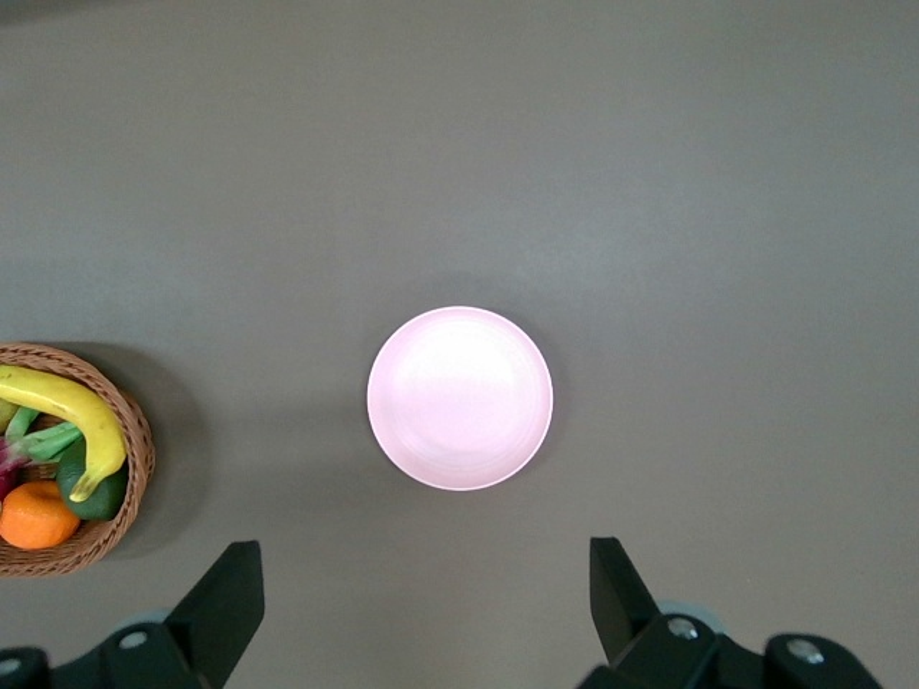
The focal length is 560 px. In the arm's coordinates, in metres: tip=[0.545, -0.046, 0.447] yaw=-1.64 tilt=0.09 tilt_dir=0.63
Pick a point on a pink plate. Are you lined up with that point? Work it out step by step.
Pink plate: pixel (460, 398)
Going straight down, the gripper lands at: (473, 382)
Error right in the picture: about -0.015 m
Error up in the picture: about -0.017 m
Picture right, in the arm's axes = (cos(yaw), sin(yaw)) = (cos(-1.64), sin(-1.64)) = (-0.069, -0.998)
Picture up, in the arm's axes = (-sin(yaw), cos(yaw)) = (0.998, -0.069)
Move = error right * picture right + error up * picture up = -0.015 * (-0.069, -0.998) + (-0.017) * (0.998, -0.069) = (-0.016, 0.016) m
Target = tip + move = (0.545, -0.046) + (-0.016, 0.016) = (0.529, -0.030) m
Distance to move = sqrt((-0.016)^2 + 0.016^2) = 0.023 m
Lined up (within 0.02 m)? 0.023 >= 0.02, so no
